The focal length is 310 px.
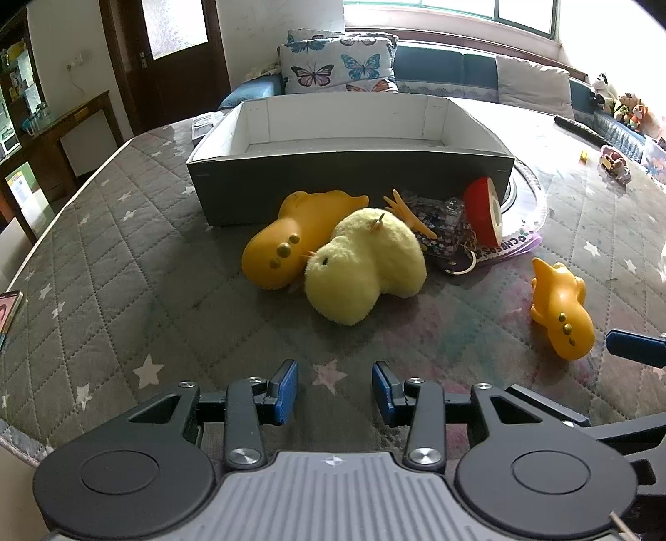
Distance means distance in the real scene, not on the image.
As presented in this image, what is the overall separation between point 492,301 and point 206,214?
249 mm

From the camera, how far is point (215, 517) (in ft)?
0.14

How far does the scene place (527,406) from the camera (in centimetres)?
7.5

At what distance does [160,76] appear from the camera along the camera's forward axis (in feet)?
5.21

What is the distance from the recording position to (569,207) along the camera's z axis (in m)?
0.28

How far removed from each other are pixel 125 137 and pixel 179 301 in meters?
2.46

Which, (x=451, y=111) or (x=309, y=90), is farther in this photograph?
(x=309, y=90)

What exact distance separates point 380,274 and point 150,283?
0.642 feet

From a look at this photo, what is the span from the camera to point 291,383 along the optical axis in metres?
0.13

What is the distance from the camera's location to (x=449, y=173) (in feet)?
0.74

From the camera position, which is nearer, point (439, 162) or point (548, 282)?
point (548, 282)

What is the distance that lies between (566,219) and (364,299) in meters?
0.27

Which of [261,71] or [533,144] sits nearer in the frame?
[533,144]

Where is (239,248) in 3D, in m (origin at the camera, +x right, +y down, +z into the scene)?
(-0.081, -0.038, 0.254)

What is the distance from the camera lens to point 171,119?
1.84 meters

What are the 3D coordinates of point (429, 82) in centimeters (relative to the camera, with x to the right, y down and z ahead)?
(58.1, -129.7, 151.9)

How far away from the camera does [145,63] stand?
1.50m

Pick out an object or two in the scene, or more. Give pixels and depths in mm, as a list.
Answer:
- large orange rubber duck (291,237): 190 mm
- open box (350,183): 236 mm
- yellow plush chick (362,266): 176 mm
- small orange rubber duck (560,302): 161 mm
- desk (104,258): 266 mm
- beaded keychain pouch (441,229): 213 mm
